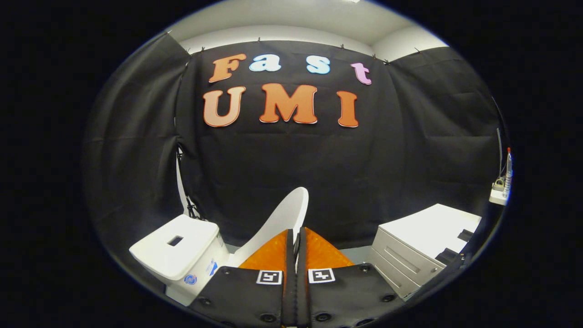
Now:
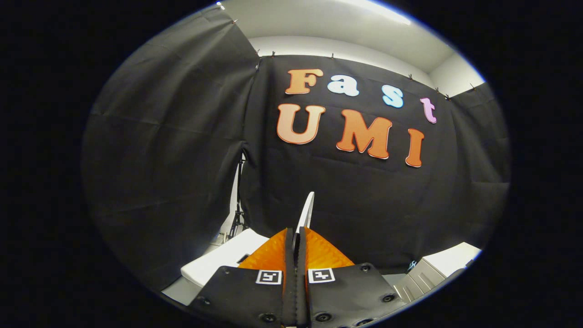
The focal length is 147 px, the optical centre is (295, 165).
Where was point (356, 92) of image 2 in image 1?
[278, 66]
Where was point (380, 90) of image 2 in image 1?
[304, 61]
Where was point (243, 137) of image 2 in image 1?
[176, 132]
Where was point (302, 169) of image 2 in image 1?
[232, 150]
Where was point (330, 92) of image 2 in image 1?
[252, 72]
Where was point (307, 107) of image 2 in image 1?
[228, 90]
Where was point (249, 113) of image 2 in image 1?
[180, 108]
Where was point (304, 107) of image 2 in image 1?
[225, 90]
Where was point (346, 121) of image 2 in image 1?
[267, 95]
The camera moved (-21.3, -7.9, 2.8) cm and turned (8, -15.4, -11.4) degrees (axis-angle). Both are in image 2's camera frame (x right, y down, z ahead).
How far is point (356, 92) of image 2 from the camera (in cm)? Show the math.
Match in image 1: (278, 66)
Lens distortion: too large to triangulate
Depth by eye: about 96.0 cm
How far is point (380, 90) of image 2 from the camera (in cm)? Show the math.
Match in image 1: (304, 61)
Lens distortion: too large to triangulate
Depth by eye: about 90.8 cm
